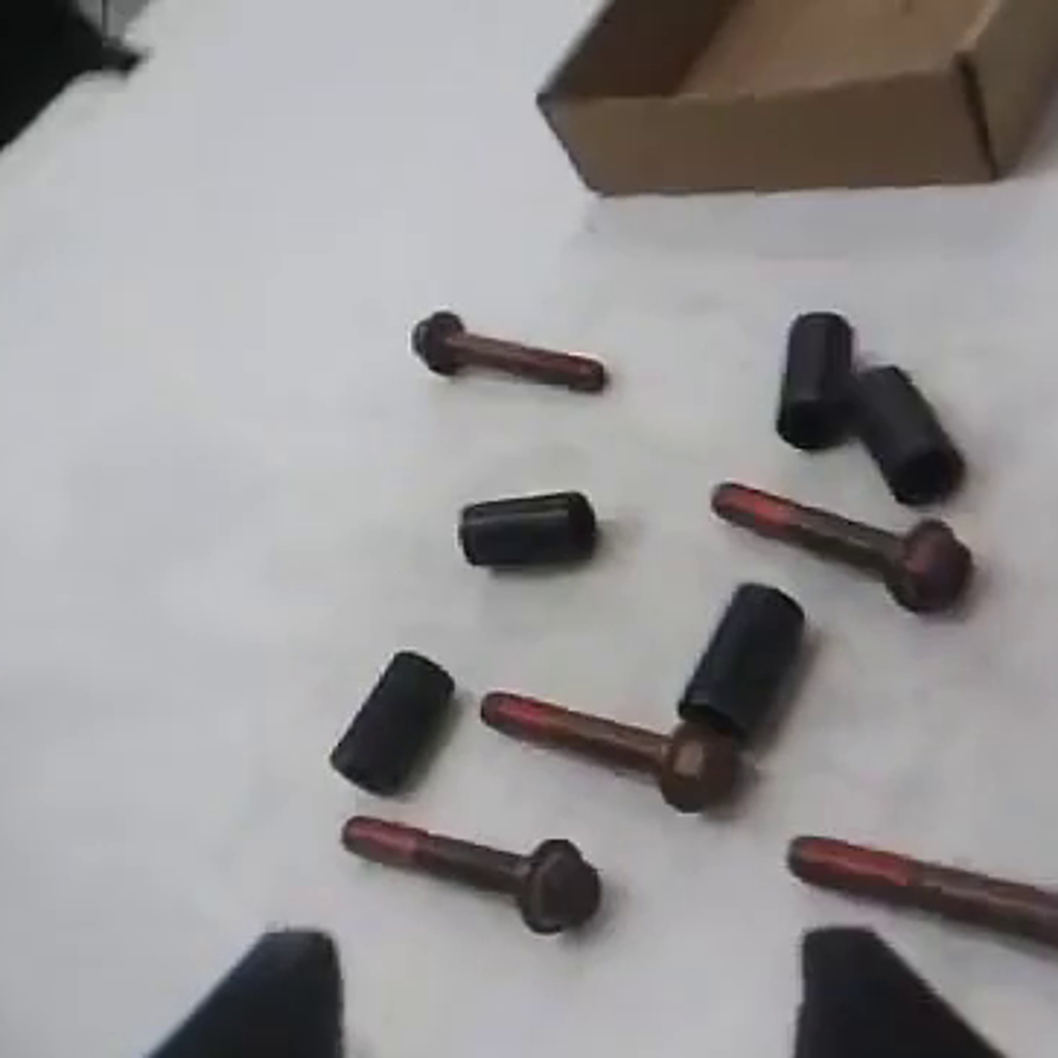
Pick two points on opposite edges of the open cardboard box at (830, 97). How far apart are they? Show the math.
Actual span: about 15.9 cm
Edges: (540, 97), (1050, 97)
Span in the image = 1050 - 540 = 510 px
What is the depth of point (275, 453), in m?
0.475
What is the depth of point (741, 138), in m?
0.429
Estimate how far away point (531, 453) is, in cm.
41.3
